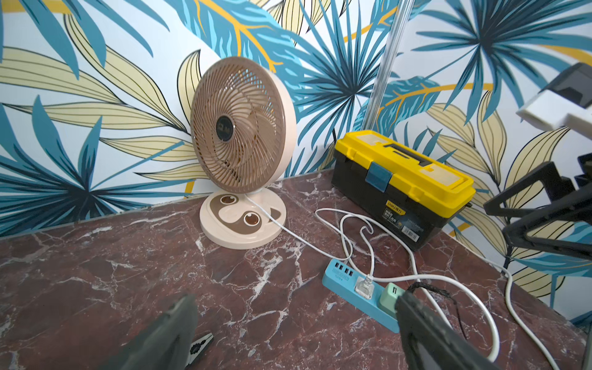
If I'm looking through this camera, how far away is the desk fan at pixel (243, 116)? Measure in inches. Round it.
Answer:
The desk fan at pixel (243, 116) sits about 14 inches away.
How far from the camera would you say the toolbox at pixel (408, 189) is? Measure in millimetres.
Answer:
It's roughly 503 millimetres from the lens.
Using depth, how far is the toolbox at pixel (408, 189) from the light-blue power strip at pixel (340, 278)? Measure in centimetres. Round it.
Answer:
roughly 26 centimetres
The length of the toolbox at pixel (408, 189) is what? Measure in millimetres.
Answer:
337 millimetres or so.
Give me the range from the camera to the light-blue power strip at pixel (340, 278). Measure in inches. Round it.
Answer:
Maybe 16 inches.
